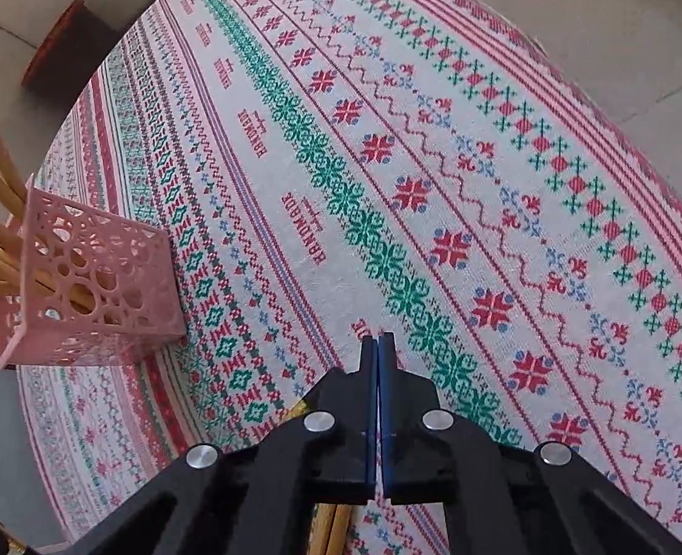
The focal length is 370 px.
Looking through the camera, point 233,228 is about 0.192 m away.
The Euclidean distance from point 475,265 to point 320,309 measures 0.068 m.
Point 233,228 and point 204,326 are 0.055 m apart.
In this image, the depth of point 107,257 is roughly 0.166 m.
